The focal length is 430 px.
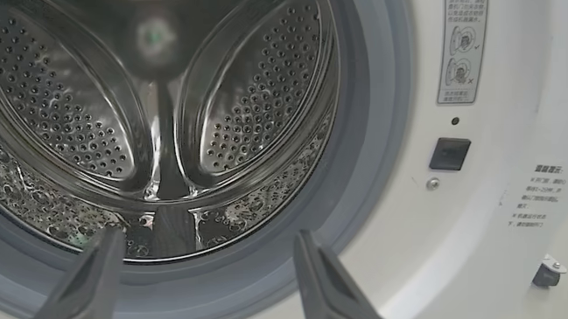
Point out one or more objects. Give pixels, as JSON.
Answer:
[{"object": "drum", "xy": [154, 65]}]

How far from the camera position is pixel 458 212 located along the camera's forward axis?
0.309 metres

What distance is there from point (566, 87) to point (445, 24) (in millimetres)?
84

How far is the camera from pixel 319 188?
299mm

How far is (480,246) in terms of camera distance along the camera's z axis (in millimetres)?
325

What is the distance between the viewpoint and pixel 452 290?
0.338 m

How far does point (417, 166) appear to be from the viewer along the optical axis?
0.981ft

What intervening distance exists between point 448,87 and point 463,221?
0.096m

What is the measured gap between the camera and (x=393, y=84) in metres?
0.267

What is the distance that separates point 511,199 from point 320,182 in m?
0.128

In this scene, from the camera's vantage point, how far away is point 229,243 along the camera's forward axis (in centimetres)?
32.2

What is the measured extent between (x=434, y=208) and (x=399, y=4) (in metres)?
0.138

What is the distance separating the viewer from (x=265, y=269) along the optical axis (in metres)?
0.318

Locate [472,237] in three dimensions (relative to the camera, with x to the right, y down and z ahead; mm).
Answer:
(131, 56, 320)

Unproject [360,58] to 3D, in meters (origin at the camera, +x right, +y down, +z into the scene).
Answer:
(0.042, -0.057, 0.259)
